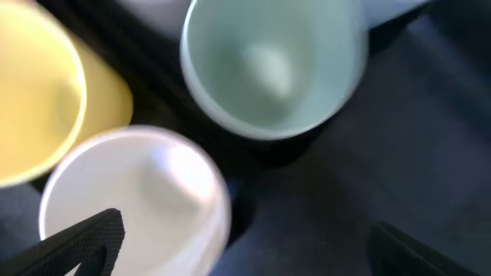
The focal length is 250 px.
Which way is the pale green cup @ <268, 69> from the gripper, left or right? Right, I think.
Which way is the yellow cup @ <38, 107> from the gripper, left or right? Left, I think.
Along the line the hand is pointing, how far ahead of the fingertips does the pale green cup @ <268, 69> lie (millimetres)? 121 millimetres ahead.
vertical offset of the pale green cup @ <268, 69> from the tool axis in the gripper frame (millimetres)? You'd move 34 millimetres up.
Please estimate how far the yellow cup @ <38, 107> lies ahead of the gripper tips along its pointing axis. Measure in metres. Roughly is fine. 0.08 metres more.
